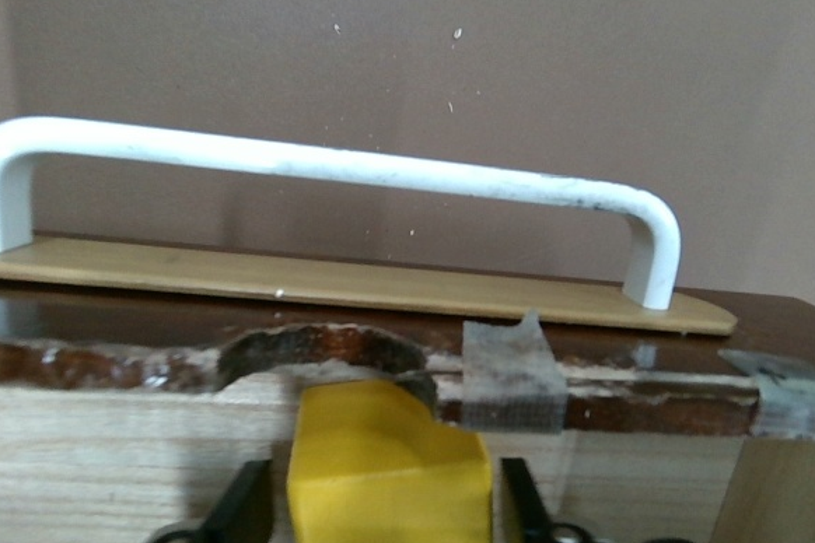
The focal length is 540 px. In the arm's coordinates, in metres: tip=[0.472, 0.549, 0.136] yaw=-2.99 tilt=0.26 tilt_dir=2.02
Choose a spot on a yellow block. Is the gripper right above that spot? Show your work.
Yellow block: pixel (388, 505)
Where the gripper would land: (386, 480)
Error right in the picture: about 0.000 m
Error up in the picture: about 0.015 m (measured parallel to the ground, though from here the point appears below the landing spot)
Picture right, in the arm's axes = (cos(yaw), sin(yaw)) = (cos(-2.99), sin(-2.99)) = (-0.989, -0.151)
Picture up, in the arm's axes = (-sin(yaw), cos(yaw)) = (0.151, -0.989)
Move = error right * picture right + error up * picture up = 0.000 * (-0.989, -0.151) + 0.015 * (0.151, -0.989) = (0.002, -0.015) m
Target = tip + move = (0.472, 0.549) + (0.002, -0.015) = (0.474, 0.534) m
Distance to move = sqrt(0.002^2 + (-0.015)^2) = 0.015 m
Lined up (within 0.02 m)? 0.015 < 0.02, so yes
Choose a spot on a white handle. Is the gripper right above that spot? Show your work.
White handle: pixel (319, 170)
Where the gripper would land: (386, 480)
Error right in the picture: about -0.012 m
Error up in the picture: about 0.095 m
Picture right, in the arm's axes = (cos(yaw), sin(yaw)) = (cos(-2.99), sin(-2.99)) = (-0.989, -0.151)
Picture up, in the arm's axes = (-sin(yaw), cos(yaw)) = (0.151, -0.989)
Move = error right * picture right + error up * picture up = -0.012 * (-0.989, -0.151) + 0.095 * (0.151, -0.989) = (0.026, -0.092) m
Target = tip + move = (0.472, 0.549) + (0.026, -0.092) = (0.498, 0.457) m
Distance to move = sqrt(0.026^2 + (-0.092)^2) = 0.096 m
Lined up (within 0.02 m)? 0.096 >= 0.02, so no
